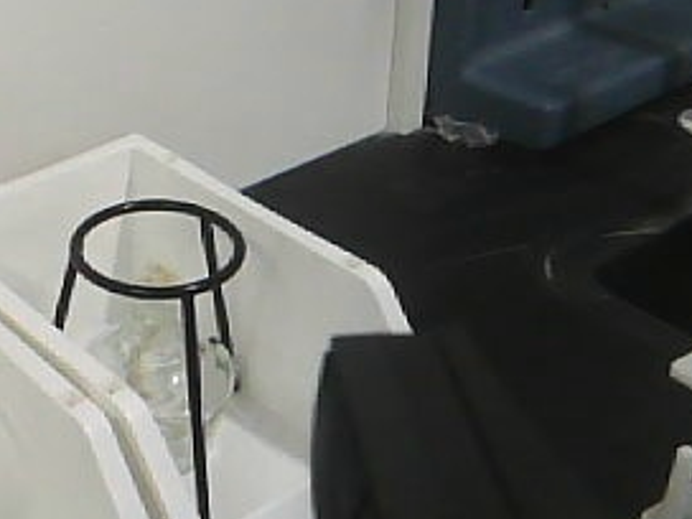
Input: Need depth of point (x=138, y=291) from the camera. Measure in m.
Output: 0.540 m
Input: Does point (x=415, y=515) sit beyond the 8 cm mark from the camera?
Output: yes
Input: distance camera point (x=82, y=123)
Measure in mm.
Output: 748 mm
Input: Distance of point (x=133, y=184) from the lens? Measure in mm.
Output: 691 mm
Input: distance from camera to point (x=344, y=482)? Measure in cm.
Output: 11.7 cm
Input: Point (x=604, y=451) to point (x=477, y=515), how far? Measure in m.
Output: 0.596 m
